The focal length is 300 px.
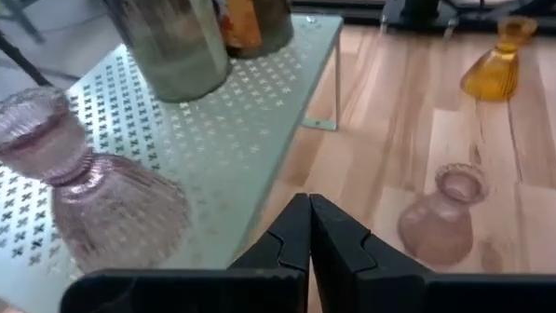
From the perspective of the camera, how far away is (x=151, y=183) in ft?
0.596

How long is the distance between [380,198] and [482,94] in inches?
8.96

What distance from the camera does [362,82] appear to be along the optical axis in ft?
1.569

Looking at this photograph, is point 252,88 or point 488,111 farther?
point 488,111

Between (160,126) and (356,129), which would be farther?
(356,129)

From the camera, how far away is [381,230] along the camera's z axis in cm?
31.9

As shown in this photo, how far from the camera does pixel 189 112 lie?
25.3 centimetres

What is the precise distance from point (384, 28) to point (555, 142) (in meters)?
0.325

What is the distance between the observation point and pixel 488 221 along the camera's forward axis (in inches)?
12.10

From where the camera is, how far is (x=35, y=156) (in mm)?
120

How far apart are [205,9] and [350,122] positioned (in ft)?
0.861

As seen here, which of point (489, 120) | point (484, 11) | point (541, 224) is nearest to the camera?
point (541, 224)

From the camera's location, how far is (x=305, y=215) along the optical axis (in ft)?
0.279

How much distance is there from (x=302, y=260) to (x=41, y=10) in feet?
13.202

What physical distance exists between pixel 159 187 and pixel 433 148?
33.0 cm

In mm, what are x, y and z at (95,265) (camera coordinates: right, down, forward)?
(-104, 62, 170)

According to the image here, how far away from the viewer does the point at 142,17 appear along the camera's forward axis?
0.659 ft

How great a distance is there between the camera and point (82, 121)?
0.263 m

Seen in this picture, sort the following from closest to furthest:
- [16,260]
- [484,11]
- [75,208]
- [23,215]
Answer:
1. [75,208]
2. [16,260]
3. [23,215]
4. [484,11]

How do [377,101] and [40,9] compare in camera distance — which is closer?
[377,101]

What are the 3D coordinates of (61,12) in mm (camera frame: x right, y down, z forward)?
(-2087, -1390, 2922)

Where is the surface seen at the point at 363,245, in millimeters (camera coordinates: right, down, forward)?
(19, 20, 68)

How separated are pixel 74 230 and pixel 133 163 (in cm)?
4.5
